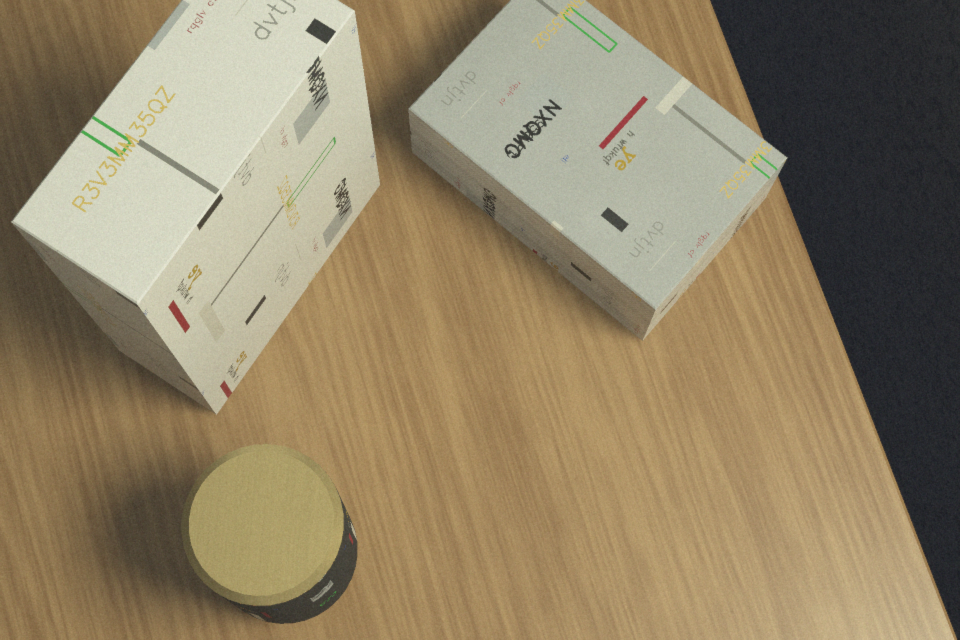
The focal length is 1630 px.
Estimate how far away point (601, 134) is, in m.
0.840
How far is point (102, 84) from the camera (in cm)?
91.4
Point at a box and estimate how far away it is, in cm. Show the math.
Position in the image: (593, 154)
Opposite edges: (467, 46), (718, 252)
Span in pixels = sqrt((718 - 467)**2 + (252 - 46)**2) = 325 px
Physical span ~ 16.9 cm
Depth = focal length * physical span / span in pixels = 1630 * 16.9 / 325 = 84.8 cm
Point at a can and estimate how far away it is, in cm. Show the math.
Position in the image: (270, 533)
Opposite edges: (227, 600), (318, 464)
Span in pixels = sqrt((318 - 227)**2 + (600 - 464)**2) = 164 px
Physical span ~ 7.3 cm
Depth = focal length * physical span / span in pixels = 1630 * 7.3 / 164 = 72.6 cm
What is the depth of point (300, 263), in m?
0.844
